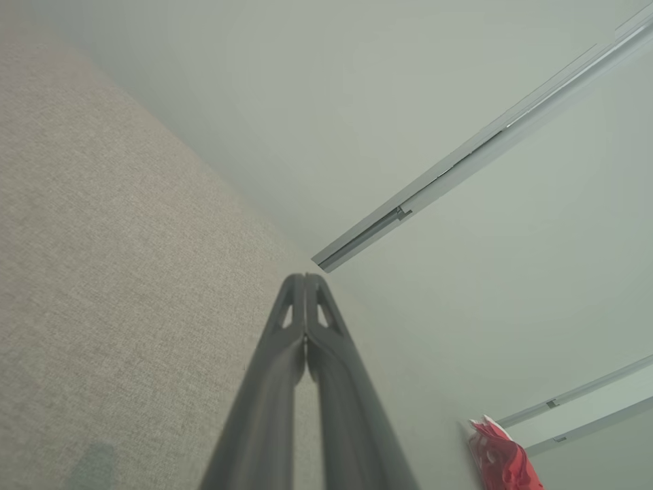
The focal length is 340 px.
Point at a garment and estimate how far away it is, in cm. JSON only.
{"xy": [496, 455], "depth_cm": 49.0}
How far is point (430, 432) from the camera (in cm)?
42.4
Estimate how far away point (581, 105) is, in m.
0.619
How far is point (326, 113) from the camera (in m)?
0.619
